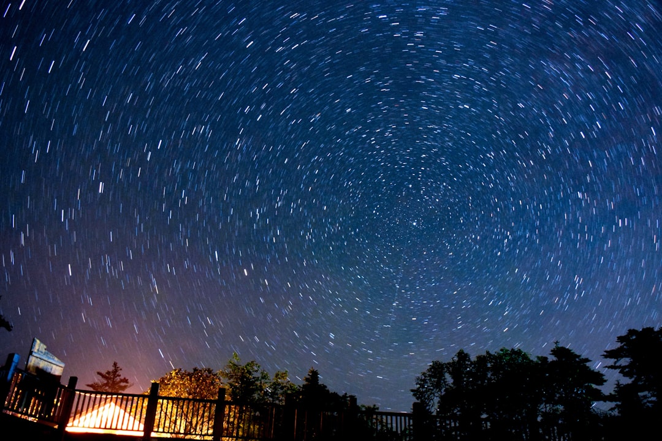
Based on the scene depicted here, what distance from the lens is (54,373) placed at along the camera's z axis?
10.7m

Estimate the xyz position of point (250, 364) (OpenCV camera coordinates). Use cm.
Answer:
(-472, 845, 2464)

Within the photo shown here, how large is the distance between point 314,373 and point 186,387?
26.7ft

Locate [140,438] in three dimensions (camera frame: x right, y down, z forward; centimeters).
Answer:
(-495, 565, 1091)

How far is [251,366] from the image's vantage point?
80.7ft

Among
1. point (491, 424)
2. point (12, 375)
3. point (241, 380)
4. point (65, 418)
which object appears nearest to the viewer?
point (12, 375)

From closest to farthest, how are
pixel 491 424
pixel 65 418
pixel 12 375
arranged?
pixel 12 375 → pixel 65 418 → pixel 491 424

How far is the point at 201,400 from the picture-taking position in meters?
11.2

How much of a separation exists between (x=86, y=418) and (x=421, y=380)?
17828 millimetres

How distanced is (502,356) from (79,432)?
21.3 m

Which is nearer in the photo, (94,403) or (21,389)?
(21,389)

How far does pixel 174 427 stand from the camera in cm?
1111

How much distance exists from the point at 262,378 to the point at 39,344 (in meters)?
16.2

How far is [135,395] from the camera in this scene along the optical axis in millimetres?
11125

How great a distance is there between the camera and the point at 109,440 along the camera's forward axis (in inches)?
427

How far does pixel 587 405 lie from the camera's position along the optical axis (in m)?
21.5

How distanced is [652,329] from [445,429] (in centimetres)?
1257

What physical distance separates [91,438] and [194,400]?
2652 millimetres

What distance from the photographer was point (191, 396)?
23.9 metres

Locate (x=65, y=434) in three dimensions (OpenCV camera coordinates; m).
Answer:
(-6.72, 5.42, 10.65)

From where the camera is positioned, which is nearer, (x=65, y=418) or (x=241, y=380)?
(x=65, y=418)

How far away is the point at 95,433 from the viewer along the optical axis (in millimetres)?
10805

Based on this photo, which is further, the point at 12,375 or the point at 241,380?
the point at 241,380
